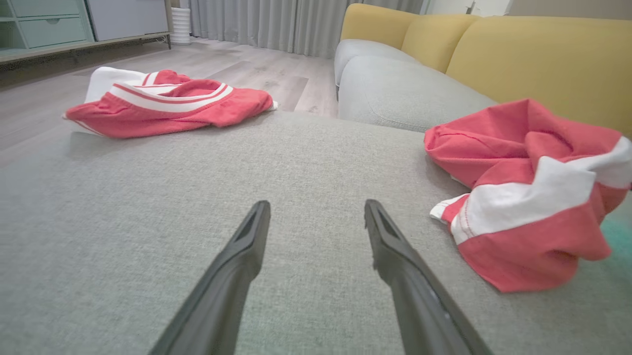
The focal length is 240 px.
Q1. which is nearer, the surface at 310,330 or the surface at 544,136
Answer in a sentence.
A1. Of the surface at 544,136 and the surface at 310,330, the one nearer the lens is the surface at 310,330.

Q2. Of the surface at 88,212 and the surface at 151,266, which lies nearer to the camera? Answer in a sentence.
A2. Of the surface at 88,212 and the surface at 151,266, the lower depth value goes to the surface at 151,266.

Q3. Check whether the distance from the camera to the surface at 234,257 exceeds 7 inches.
A3. Nope

Q4. Determine whether the surface at 531,304 is located at a distance greater than 13 inches from the camera.
A4. Nope

Q5. Please tell me the depth of the surface at 527,106 as seen from the camera. Answer in a sentence.
A5. The surface at 527,106 lies at roughly 8.4 inches from the camera.

Q6. Checking: how far is the surface at 234,257 from the surface at 88,212? Answer in a sentence.
A6. The distance separating the surface at 234,257 and the surface at 88,212 is roughly 7.1 inches.

